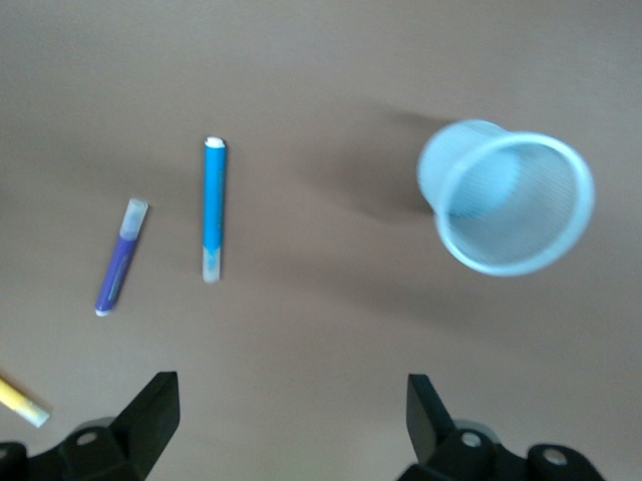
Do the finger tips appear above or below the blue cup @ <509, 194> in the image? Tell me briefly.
The finger tips appear below the blue cup @ <509, 194> in the image.
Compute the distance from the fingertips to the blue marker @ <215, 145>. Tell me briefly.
The gap is 8.4 inches.
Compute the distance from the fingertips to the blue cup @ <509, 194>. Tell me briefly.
The gap is 9.8 inches.
